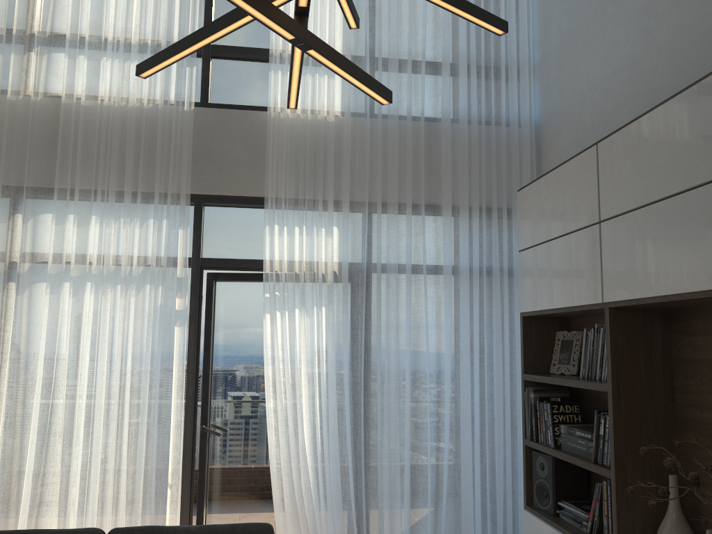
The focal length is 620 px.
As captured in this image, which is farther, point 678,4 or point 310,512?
point 310,512

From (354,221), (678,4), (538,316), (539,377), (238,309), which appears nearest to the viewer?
(678,4)

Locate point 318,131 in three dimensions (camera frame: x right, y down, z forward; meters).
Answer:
(-0.26, -0.92, 4.19)

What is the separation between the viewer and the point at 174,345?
3.89 metres

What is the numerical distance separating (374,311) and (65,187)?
2133mm

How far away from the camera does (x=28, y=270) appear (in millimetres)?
3881

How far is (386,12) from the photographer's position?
4.44m

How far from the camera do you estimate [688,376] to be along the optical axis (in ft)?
9.19

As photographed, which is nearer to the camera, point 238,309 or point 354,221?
point 354,221

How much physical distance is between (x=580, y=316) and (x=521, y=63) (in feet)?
6.38

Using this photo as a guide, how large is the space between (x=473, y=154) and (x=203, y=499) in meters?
3.03

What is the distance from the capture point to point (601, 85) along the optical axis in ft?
11.9

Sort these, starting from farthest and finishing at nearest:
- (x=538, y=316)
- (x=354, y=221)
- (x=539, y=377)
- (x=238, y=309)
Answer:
(x=238, y=309)
(x=354, y=221)
(x=538, y=316)
(x=539, y=377)

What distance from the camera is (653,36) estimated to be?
315 centimetres

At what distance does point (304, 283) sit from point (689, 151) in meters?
2.49

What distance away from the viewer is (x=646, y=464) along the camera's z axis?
283 centimetres

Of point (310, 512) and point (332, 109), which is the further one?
point (332, 109)

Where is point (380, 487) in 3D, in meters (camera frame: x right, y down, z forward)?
(0.16, 1.41, 3.95)

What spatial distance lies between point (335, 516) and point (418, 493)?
1.82 feet

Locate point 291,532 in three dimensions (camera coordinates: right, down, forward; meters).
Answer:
(-0.37, 1.55, 3.59)

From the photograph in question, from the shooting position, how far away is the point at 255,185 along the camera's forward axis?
4259 mm

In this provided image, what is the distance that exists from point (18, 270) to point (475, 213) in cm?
298

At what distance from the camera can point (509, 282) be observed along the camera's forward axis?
4388 mm
